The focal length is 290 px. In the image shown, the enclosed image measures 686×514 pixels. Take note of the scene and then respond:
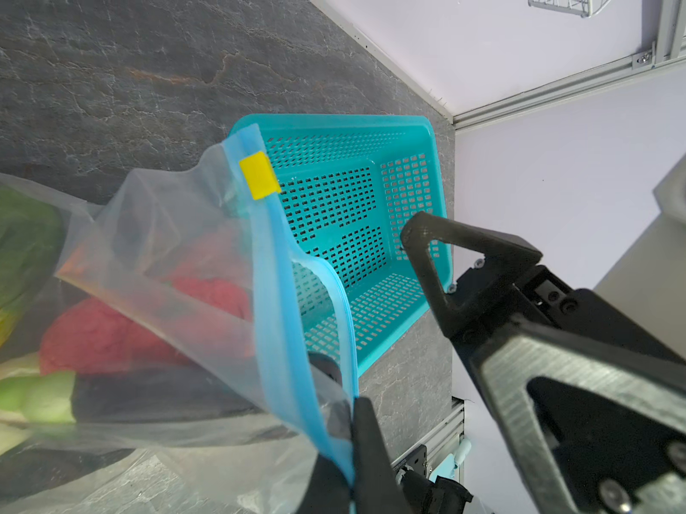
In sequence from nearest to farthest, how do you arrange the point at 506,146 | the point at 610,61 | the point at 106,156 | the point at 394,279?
the point at 106,156
the point at 394,279
the point at 610,61
the point at 506,146

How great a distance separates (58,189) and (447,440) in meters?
0.842

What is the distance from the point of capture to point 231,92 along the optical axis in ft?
1.078

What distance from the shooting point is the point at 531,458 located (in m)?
0.082

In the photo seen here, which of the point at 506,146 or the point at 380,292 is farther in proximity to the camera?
the point at 506,146

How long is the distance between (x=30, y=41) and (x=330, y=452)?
339 mm

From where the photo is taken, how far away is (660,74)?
541 millimetres

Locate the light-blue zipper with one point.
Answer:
(272, 275)

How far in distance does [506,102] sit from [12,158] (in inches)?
34.07

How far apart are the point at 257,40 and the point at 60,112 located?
219mm

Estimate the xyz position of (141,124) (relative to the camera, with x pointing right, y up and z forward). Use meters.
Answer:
(-0.187, 0.115, 0.269)

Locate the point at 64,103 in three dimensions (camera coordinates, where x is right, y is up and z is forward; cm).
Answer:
(-22.3, 11.5, 23.2)

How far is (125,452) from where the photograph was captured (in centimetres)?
26.1

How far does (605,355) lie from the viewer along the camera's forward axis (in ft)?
0.236

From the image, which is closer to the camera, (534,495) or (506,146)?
(534,495)

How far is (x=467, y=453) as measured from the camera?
757 millimetres

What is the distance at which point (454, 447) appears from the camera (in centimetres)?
75.1

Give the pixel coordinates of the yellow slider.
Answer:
(258,174)

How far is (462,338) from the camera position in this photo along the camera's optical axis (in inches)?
6.60
